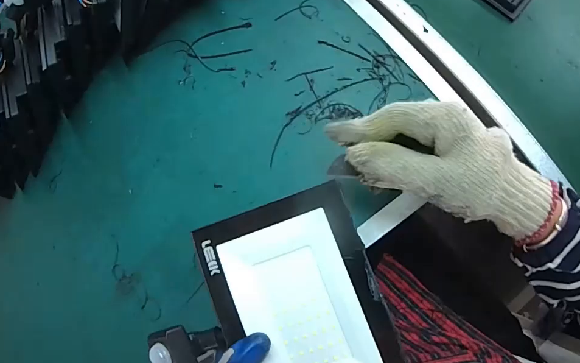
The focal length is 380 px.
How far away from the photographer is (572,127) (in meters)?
0.32

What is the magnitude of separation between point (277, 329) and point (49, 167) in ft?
1.22

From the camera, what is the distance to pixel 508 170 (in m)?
0.23

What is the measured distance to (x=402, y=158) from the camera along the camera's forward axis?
0.809 feet

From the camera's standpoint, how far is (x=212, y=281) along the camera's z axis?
0.970 feet

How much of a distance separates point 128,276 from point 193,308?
0.09 meters

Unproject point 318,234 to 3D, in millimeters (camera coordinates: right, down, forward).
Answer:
(23, 44, 307)

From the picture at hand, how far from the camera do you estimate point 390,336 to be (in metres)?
0.27

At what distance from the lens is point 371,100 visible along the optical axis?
357 millimetres

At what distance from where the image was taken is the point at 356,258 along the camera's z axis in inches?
11.22

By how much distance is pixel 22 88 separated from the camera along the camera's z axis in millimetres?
354

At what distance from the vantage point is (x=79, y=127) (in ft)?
1.42

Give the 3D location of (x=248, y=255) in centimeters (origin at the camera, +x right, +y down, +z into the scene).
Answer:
(-3.6, 6.2, 31.1)

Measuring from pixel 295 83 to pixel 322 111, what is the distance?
0.04 m

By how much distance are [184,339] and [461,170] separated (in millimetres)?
252

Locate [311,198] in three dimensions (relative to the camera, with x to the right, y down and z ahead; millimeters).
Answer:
(18, 14, 302)
